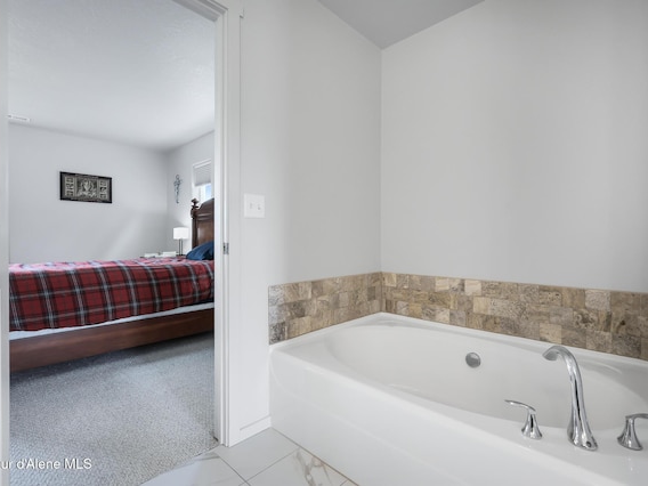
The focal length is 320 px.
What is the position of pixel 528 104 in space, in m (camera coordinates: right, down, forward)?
(1.11, -0.75, 1.70)

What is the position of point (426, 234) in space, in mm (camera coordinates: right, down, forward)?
(695, -58, 2149)

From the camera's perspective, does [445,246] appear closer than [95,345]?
Yes

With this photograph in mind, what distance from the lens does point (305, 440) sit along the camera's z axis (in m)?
1.54

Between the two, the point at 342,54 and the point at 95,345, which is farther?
the point at 95,345

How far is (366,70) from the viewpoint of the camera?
2294 millimetres

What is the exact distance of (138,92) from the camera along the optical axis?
3575 millimetres

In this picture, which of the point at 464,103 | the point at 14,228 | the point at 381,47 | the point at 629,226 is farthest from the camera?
the point at 14,228

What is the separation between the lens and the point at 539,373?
151 centimetres

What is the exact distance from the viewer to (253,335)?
66.3 inches

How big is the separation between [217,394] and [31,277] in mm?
1856

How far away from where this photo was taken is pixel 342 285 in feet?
7.00

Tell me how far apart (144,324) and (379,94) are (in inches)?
108

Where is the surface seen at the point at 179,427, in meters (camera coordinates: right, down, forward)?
(-0.77, 0.99, 1.78)

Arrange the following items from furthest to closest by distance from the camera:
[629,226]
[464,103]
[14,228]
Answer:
[14,228] → [464,103] → [629,226]

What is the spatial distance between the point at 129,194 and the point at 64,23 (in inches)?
139

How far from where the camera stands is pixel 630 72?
1.41 m

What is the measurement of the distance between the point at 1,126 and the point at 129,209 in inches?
210

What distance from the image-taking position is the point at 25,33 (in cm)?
259

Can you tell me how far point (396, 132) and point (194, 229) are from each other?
383cm

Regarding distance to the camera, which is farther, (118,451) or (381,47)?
(381,47)

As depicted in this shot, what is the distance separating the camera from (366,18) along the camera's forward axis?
2.07 metres

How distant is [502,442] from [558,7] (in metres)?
2.04
